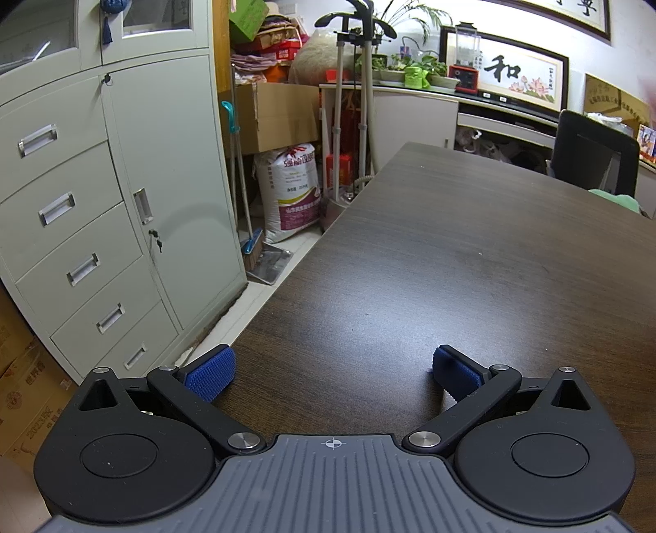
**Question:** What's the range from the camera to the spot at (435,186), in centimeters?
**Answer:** 34.5cm

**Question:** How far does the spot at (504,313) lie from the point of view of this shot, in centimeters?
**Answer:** 17.9cm

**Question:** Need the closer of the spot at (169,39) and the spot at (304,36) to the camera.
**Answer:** The spot at (169,39)

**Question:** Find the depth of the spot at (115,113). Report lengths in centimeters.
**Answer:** 52.8cm

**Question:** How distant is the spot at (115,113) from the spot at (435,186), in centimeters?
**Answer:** 75.5cm

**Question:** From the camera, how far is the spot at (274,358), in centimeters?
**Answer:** 15.5cm

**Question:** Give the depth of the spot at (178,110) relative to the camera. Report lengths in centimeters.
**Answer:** 71.6cm

